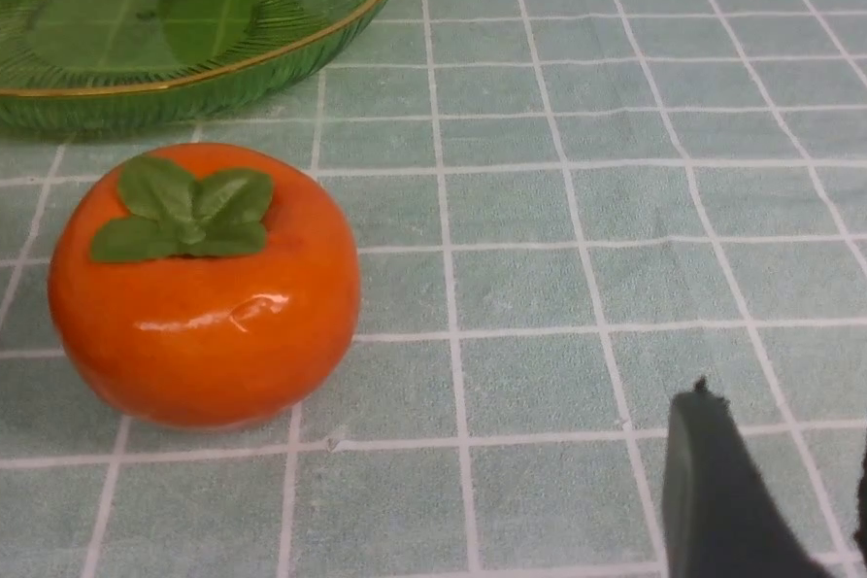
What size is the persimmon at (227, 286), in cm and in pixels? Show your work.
True size ≈ 7.9 cm
Edges: (48, 286), (359, 286)
Size in the image = 359 − 48 = 311 px
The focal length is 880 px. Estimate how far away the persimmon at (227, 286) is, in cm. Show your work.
Distance = focal length × true size / size in the image = 880 × 7.9 / 311 = 22.4 cm
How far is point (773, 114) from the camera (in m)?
0.373
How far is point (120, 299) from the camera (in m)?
0.215
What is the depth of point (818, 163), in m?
0.351
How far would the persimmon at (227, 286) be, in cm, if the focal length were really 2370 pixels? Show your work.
Distance = focal length × true size / size in the image = 2370 × 7.9 / 311 = 60.2 cm
